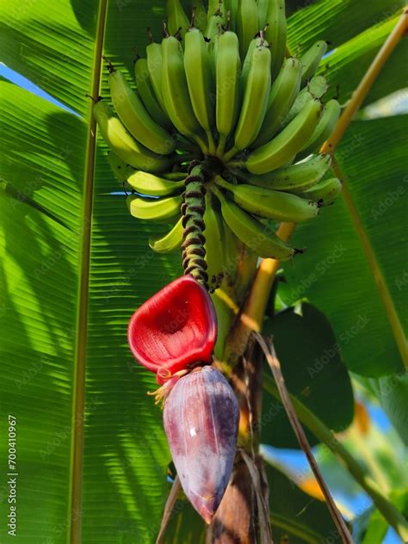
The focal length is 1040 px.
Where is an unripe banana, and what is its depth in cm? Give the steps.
Pixel: (200, 82)
Opposite edges: (192, 27), (211, 154)
Span in the image = sqrt((211 - 192)**2 + (154 - 27)**2) = 128 px
Real span ~ 14.5 cm
Distance from the camera = focal length * real span / span in the image = 1040 * 14.5 / 128 = 117.8 cm
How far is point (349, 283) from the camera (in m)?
1.616
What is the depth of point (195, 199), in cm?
107.8
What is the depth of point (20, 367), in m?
1.343
